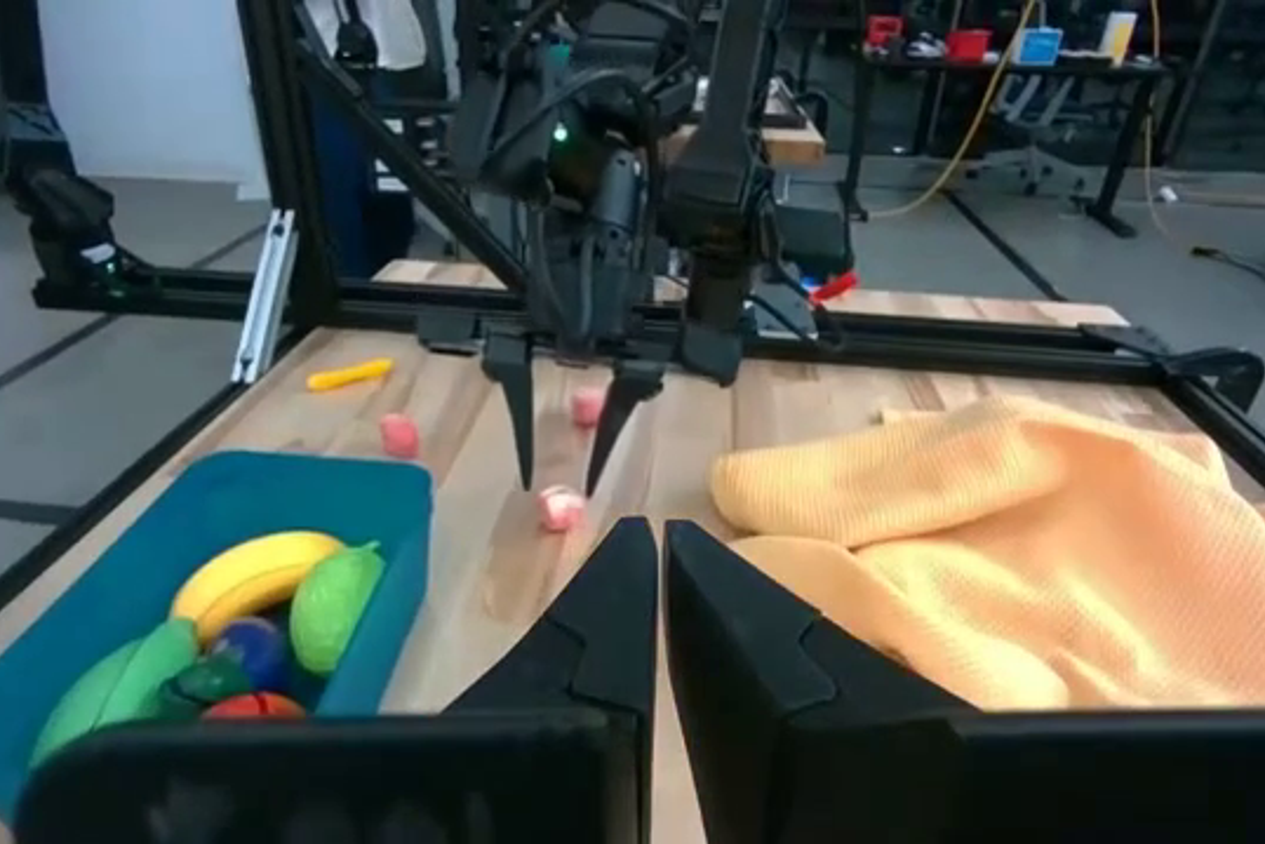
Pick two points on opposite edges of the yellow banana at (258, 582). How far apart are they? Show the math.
Actual size ≈ 3.3 cm
Edge pixels: (239, 546), (272, 606)
Size in the image = √((272 − 239)² + (606 − 546)²) = 68 px
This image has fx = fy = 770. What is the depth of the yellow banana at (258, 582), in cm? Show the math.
Depth = focal length × actual size / size in the image = 770 × 3.3 / 68 = 37.4 cm
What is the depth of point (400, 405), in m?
0.576
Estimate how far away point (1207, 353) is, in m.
0.601
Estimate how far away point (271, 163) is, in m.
0.623
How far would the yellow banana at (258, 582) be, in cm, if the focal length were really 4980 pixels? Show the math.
Depth = focal length × actual size / size in the image = 4980 × 3.3 / 68 = 241.7 cm
